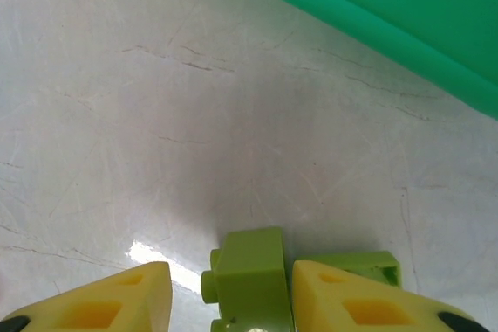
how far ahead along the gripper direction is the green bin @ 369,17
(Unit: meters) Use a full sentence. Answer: The gripper's remaining advance to be level with the green bin @ 369,17 is 0.016 meters.
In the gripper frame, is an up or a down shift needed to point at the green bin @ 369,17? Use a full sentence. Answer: To aim directly at the green bin @ 369,17, the end effector must shift, in its own frame, up.
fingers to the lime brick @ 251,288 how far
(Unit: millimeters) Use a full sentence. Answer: The distance separating the lime brick @ 251,288 from the fingertips is 7 millimeters.
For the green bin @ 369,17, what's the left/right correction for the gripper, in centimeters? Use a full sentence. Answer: Compared with the fingertips, the green bin @ 369,17 sits off to the side by 3.2 centimeters right.
